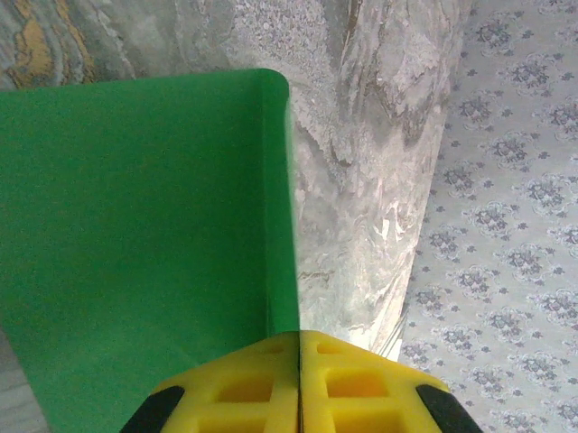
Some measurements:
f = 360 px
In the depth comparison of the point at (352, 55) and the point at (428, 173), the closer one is the point at (352, 55).
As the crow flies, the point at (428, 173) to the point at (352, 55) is 34.3 cm.
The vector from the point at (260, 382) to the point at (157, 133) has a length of 6.9 cm.
